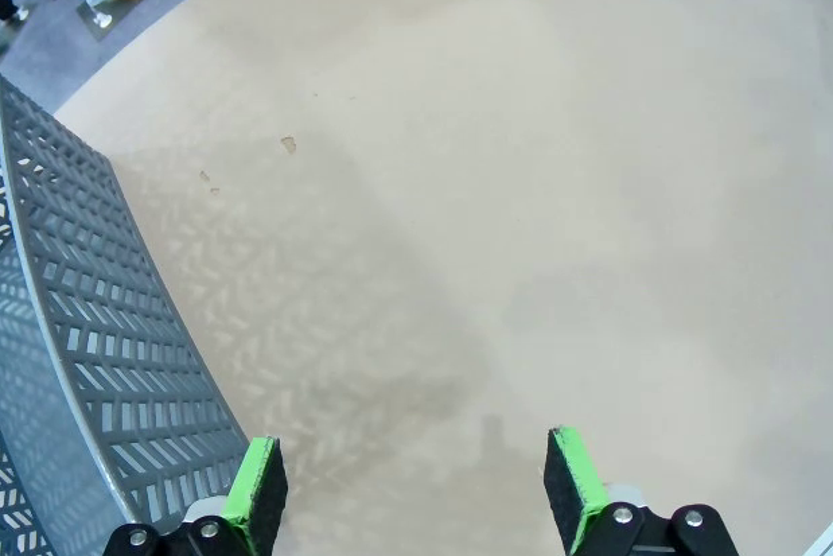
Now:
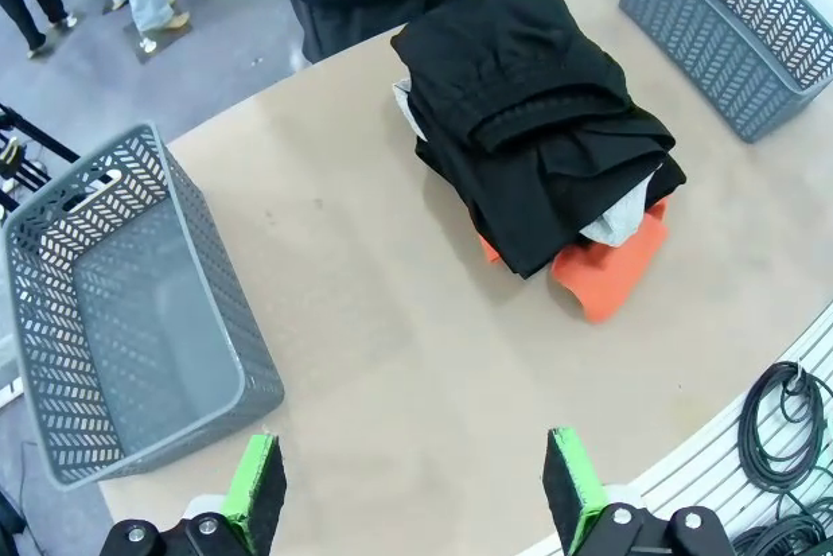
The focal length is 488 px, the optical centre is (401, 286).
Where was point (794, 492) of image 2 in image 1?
out of view
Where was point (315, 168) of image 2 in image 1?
[278, 87]
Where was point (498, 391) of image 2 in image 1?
[650, 443]
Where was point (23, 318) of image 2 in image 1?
out of view
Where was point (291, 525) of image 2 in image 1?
out of view
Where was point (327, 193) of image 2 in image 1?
[302, 122]
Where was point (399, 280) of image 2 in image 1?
[453, 263]
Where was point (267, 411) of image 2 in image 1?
hidden
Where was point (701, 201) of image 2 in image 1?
out of view
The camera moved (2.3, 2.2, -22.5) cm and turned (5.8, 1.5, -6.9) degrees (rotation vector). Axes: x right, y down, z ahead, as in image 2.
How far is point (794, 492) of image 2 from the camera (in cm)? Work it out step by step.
Same point in image 1: out of view, so can't triangulate
Depth ~ 49.0 cm
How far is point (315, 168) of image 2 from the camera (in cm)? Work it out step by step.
Same point in image 1: (278, 87)
Lens distortion: too large to triangulate
Depth ~ 52.4 cm
